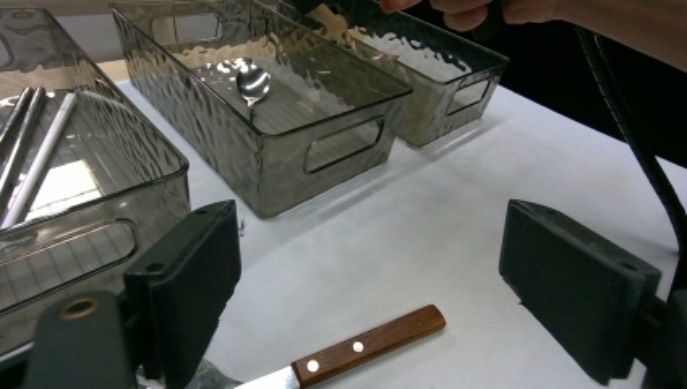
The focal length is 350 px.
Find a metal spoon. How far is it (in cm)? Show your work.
Pixel: (253, 78)
Endpoints: (238, 90), (268, 90)
Apparent size = 268 − 238 = 30 px
Real size ≈ 3.1 cm
Depth = focal length × real size / apparent size = 350 × 3.1 / 30 = 36.2 cm
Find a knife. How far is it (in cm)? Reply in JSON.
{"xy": [344, 355], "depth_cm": 19.0}
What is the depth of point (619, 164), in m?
0.435
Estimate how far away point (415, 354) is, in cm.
20.7
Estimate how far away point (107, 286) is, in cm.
18.8
